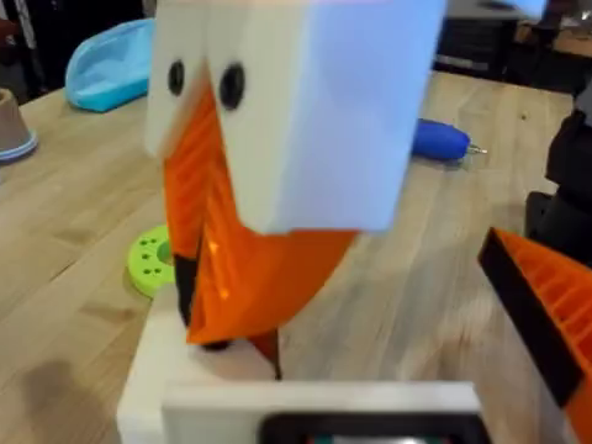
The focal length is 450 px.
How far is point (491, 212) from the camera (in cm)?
49.7
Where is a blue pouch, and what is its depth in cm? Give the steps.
Pixel: (109, 68)
Endpoints: (104, 112), (111, 28)
Span in pixels = √((111 − 104)² + (112 − 28)²) = 84 px
Actual span ≈ 12.1 cm
Depth = focal length × actual span ÷ span in pixels = 450 × 12.1 ÷ 84 = 64.8 cm
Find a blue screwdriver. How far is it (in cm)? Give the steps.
Pixel: (440, 143)
Endpoints: (447, 161), (454, 127)
Span in pixels = √((454 − 447)² + (161 − 127)²) = 35 px
Actual span ≈ 4.2 cm
Depth = focal length × actual span ÷ span in pixels = 450 × 4.2 ÷ 35 = 54.0 cm
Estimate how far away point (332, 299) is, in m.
0.386
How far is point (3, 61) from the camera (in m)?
2.934
